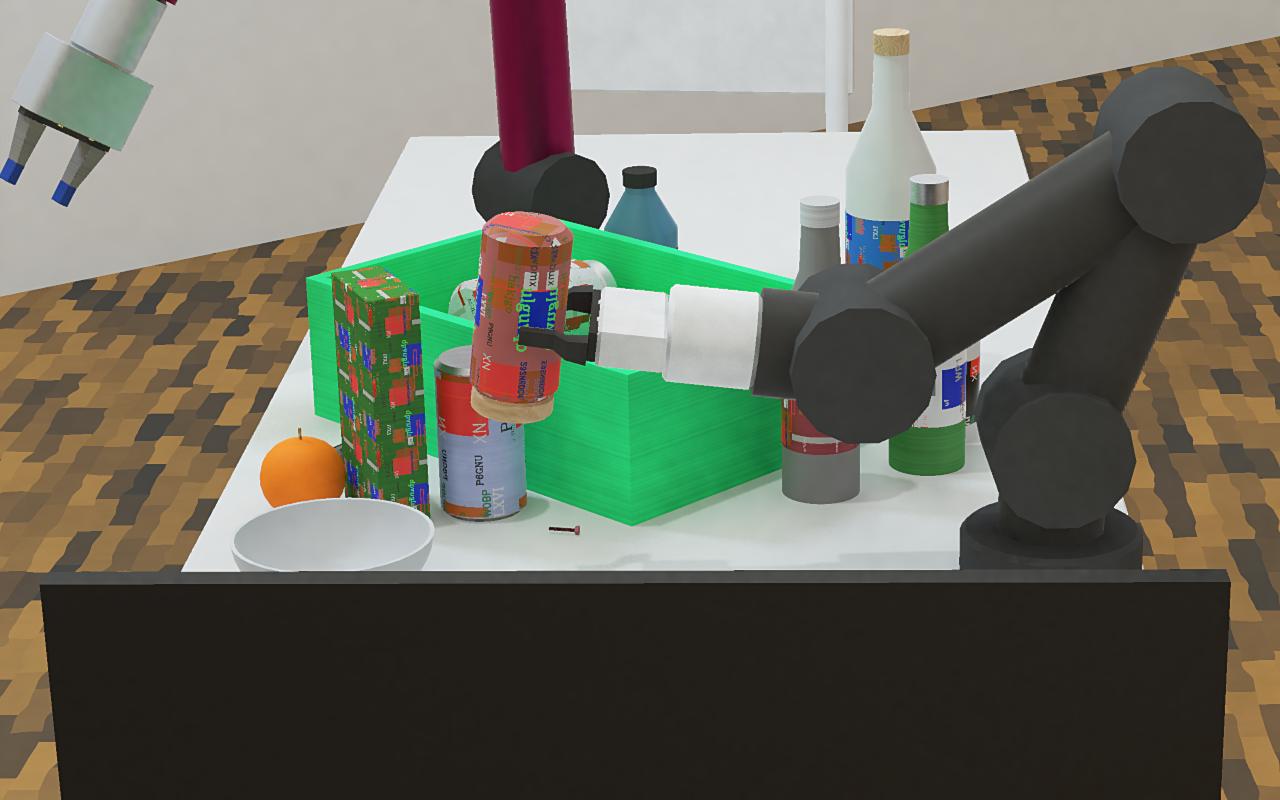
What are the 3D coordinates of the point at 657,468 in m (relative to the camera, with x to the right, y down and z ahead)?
(0.013, 0.052, 2.158)

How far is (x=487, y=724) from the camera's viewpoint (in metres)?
1.760

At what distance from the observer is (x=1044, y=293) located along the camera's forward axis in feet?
6.400

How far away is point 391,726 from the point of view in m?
1.764

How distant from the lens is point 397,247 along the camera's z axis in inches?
113.60

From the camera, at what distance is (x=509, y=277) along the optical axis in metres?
1.941

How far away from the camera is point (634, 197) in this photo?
2.476m

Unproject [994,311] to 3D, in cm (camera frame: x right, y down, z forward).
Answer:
(24.0, -6.0, 194.6)

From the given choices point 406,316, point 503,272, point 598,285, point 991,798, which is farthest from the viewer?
point 598,285

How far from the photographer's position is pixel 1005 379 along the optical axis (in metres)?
2.020

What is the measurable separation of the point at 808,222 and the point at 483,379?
0.304m

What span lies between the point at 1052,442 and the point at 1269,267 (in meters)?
2.985

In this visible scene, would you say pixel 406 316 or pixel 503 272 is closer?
pixel 503 272

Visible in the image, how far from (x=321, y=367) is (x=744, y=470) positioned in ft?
1.274

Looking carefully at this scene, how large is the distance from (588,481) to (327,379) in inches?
12.35

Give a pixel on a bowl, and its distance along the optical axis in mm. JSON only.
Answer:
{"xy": [334, 537], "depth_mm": 2084}

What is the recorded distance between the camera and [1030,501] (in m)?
1.974

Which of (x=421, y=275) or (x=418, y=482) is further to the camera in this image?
(x=421, y=275)

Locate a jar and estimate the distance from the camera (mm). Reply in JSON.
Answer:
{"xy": [513, 302], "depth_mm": 1947}
